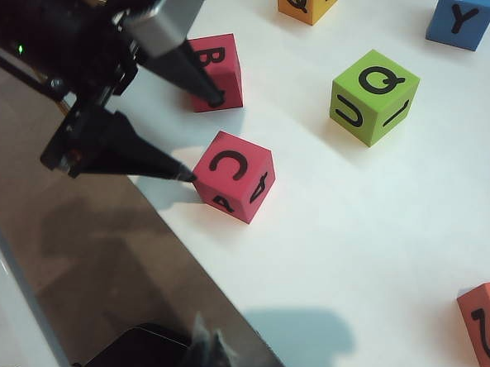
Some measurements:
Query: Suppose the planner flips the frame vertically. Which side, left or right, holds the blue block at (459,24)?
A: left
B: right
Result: B
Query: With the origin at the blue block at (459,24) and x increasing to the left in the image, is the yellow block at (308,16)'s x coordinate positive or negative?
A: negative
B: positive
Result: B
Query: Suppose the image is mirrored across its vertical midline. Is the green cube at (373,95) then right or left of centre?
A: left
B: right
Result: A
